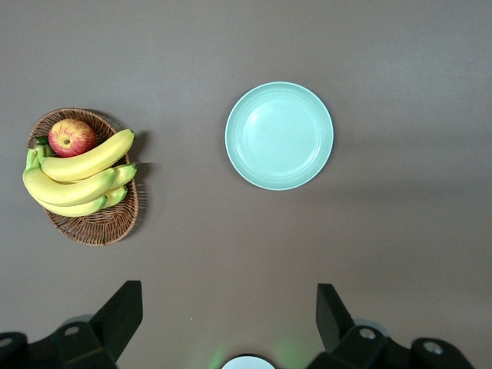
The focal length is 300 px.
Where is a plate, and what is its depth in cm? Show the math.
Pixel: (279, 127)
Edges: (279, 81), (279, 190)
Apparent size = 190 − 81 = 109 px
True size ≈ 19.9 cm
Depth = focal length × true size ÷ apparent size = 300 × 19.9 ÷ 109 = 54.8 cm
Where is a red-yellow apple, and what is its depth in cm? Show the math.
Pixel: (71, 136)
Edges: (50, 145), (92, 128)
Apparent size = √((92 − 50)² + (145 − 128)²) = 45 px
True size ≈ 7.6 cm
Depth = focal length × true size ÷ apparent size = 300 × 7.6 ÷ 45 = 50.7 cm
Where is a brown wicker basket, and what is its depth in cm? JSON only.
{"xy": [108, 226], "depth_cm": 62.6}
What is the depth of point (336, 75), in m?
0.54
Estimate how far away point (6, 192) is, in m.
0.63
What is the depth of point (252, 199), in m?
0.61
